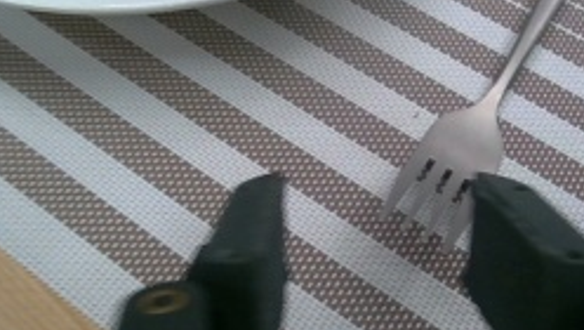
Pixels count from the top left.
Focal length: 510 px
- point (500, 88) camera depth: 16 centimetres
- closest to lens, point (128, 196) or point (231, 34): Point (128, 196)
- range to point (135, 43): 17 centimetres
